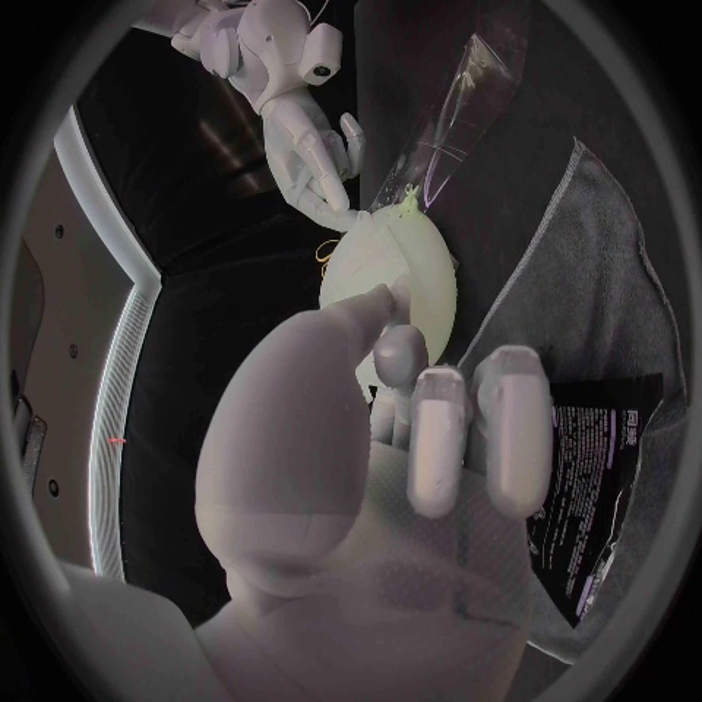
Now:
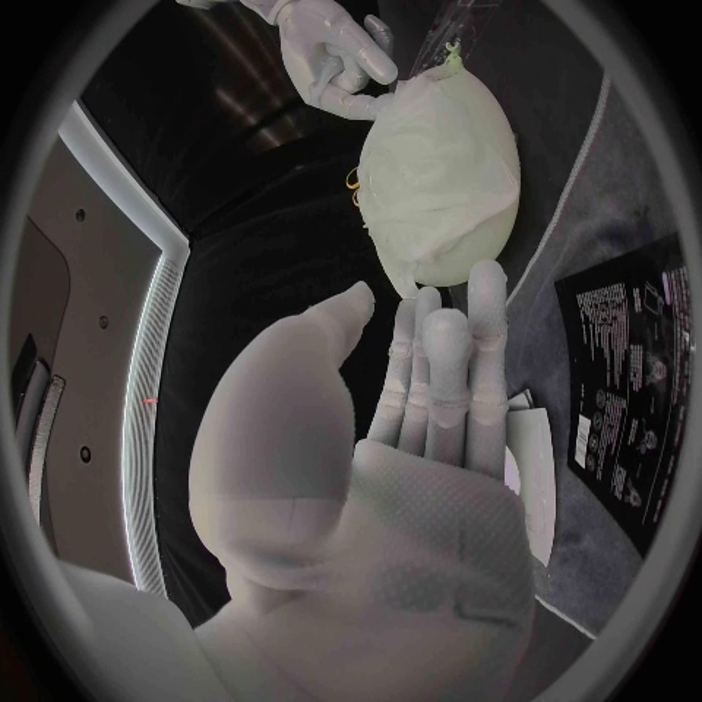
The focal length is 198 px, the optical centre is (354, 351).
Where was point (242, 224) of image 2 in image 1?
[214, 267]
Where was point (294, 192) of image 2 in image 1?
[266, 242]
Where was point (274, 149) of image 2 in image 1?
[254, 196]
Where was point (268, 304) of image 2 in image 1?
[236, 354]
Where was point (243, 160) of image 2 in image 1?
[220, 203]
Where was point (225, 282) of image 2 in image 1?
[195, 326]
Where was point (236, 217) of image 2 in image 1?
[209, 259]
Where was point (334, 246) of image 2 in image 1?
[301, 302]
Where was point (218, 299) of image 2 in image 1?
[187, 341]
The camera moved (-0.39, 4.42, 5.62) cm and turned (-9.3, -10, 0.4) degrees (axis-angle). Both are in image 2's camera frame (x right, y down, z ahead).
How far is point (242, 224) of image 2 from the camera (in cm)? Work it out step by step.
Match in image 1: (214, 267)
Lens distortion: too large to triangulate
Estimated depth ~ 99.4 cm
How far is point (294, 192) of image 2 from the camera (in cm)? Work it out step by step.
Match in image 1: (266, 242)
Lens distortion: too large to triangulate
Estimated depth ~ 93.2 cm
